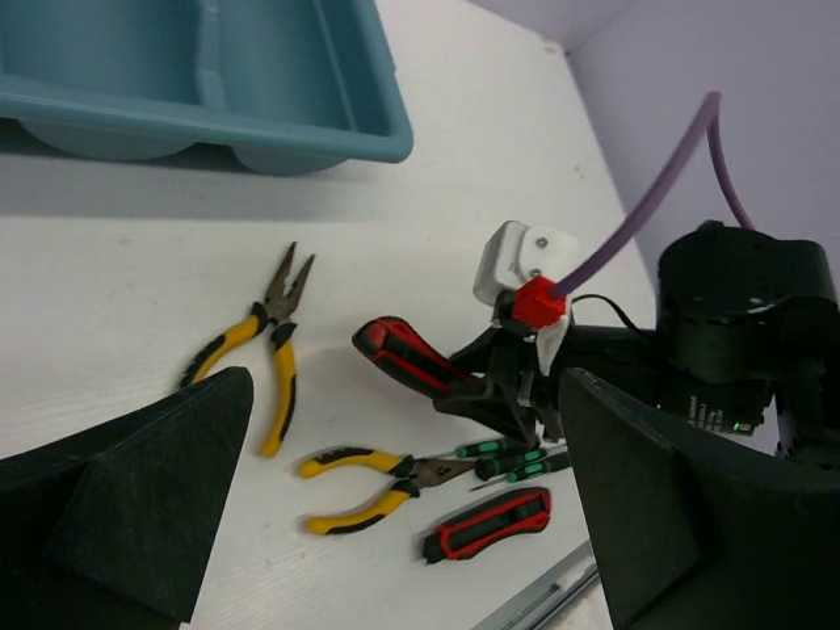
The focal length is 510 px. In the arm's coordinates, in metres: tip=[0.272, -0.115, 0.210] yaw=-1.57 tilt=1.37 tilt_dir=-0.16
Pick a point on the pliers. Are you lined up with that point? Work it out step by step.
Pliers: at (276, 309)
Where the gripper would land if lowered straight down: (192, 470)
Gap right in the image ≈ 0.035 m
Gap up in the image ≈ 0.114 m
Image right, in the arm's axes = (cos(yaw), sin(yaw)) = (cos(-1.57), sin(-1.57)) = (0.001, -1.000)
Image up, in the arm's axes = (-sin(yaw), cos(yaw)) = (1.000, 0.001)
Move = gap right × image right + gap up × image up = 0.035 × (0.001, -1.000) + 0.114 × (1.000, 0.001) = (0.114, -0.035) m
New position = tip + move = (0.272, -0.115) + (0.114, -0.035) = (0.386, -0.150) m
Distance to move = √(0.114² + (-0.035)²) = 0.119 m
Lined up (within 0.02 m)? 0.119 ≥ 0.02, so no
